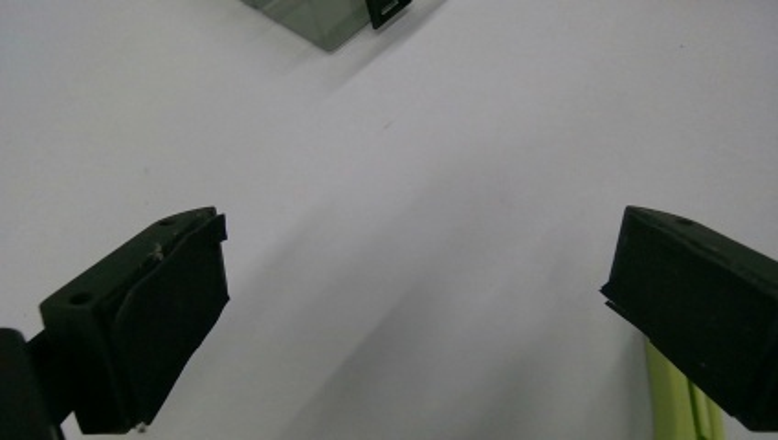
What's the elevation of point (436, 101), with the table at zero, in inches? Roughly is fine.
0 in

